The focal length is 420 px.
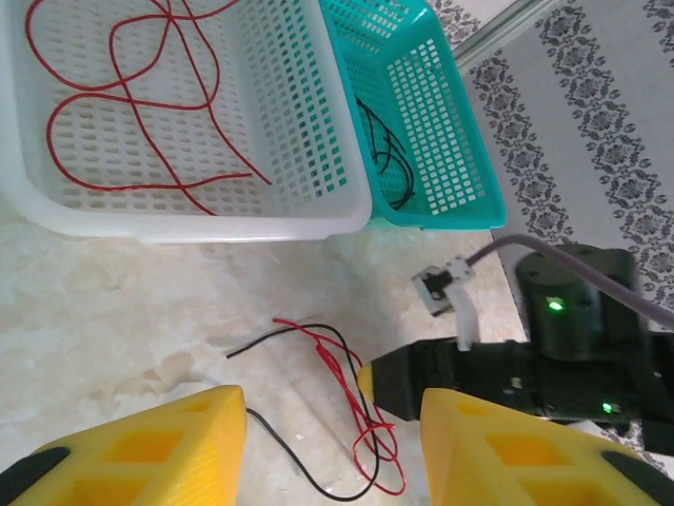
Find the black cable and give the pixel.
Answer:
(283, 443)

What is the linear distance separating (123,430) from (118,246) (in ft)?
0.922

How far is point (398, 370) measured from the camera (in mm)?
332

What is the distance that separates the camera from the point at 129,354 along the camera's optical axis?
299mm

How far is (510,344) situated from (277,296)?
8.17 inches

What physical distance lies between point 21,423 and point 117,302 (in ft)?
0.305

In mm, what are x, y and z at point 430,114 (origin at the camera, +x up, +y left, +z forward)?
(206, -146, 601)

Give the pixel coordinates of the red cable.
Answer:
(339, 372)

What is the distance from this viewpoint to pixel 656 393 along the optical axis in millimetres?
242

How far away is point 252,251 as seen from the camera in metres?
0.396

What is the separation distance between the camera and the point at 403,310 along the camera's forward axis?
51.2 cm

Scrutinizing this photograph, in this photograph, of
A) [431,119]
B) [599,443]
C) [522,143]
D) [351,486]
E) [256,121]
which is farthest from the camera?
[522,143]

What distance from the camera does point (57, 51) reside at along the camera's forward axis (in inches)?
12.78

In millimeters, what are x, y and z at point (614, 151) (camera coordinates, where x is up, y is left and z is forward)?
(166, -449, 647)

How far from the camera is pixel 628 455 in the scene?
63 millimetres

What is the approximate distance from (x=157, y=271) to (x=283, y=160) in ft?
0.534

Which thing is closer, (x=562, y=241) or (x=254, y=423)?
(x=254, y=423)

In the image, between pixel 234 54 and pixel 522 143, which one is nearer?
pixel 234 54

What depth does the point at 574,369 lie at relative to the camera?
275mm
